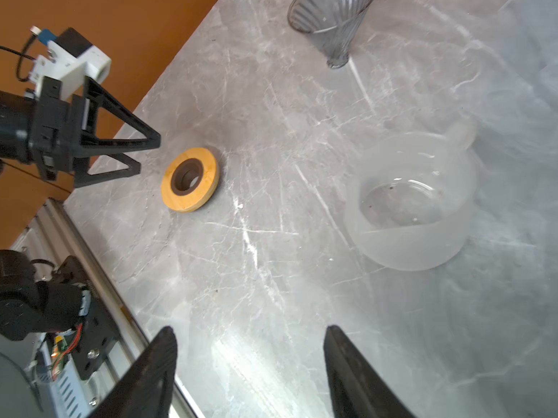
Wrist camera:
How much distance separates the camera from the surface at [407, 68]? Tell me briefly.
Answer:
The surface at [407, 68] lies at roughly 32.9 cm from the camera.
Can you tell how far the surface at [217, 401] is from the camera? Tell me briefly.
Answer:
The surface at [217, 401] sits 25.3 cm from the camera.
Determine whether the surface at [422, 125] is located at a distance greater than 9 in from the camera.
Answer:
yes
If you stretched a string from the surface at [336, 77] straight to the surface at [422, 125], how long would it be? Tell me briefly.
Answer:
Taking depth into account, the surface at [336, 77] and the surface at [422, 125] are 13.9 cm apart.
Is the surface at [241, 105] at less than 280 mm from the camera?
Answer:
no
